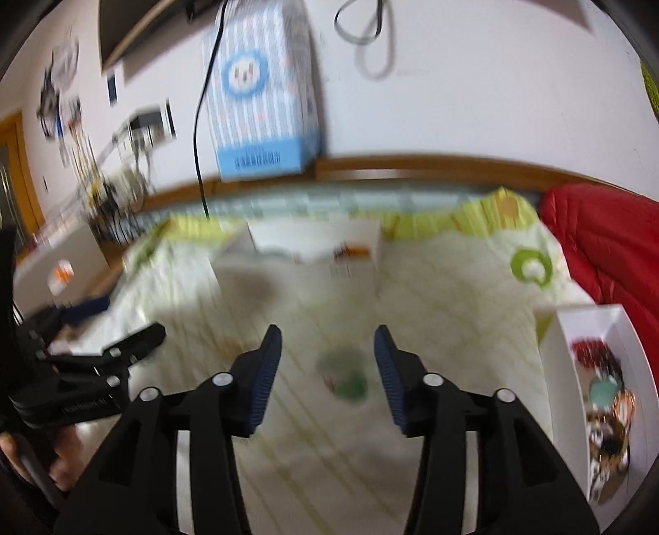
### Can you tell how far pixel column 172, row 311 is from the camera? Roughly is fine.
around 27 cm

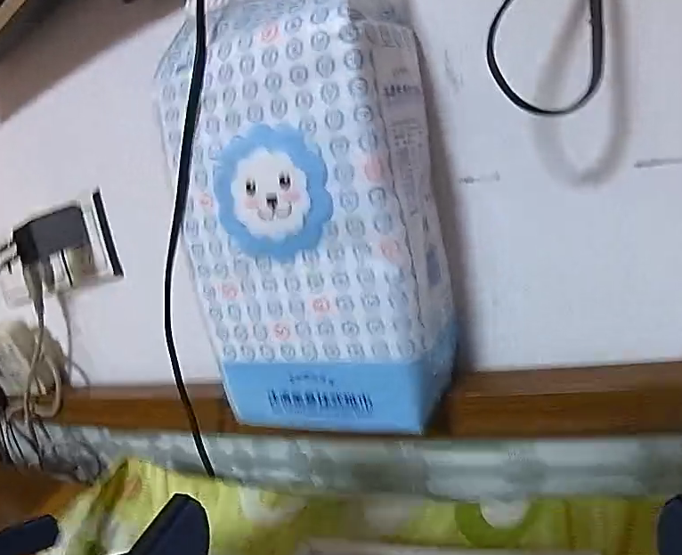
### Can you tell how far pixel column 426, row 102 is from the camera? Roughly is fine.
around 34 cm

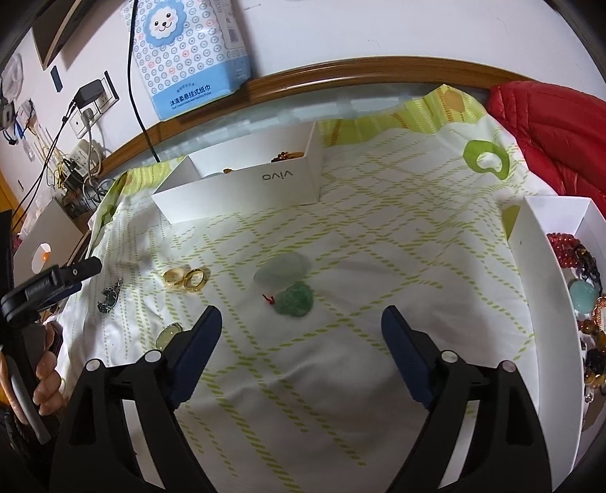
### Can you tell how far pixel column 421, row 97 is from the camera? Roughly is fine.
around 26 cm

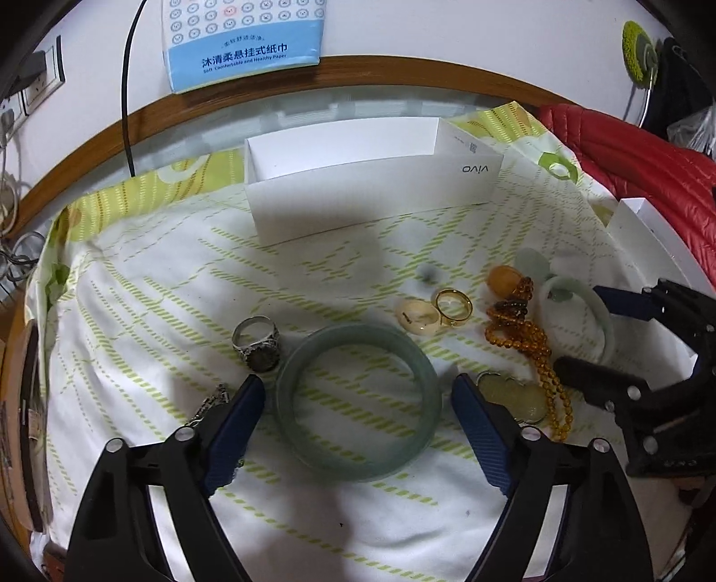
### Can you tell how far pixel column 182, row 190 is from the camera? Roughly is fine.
around 22 cm

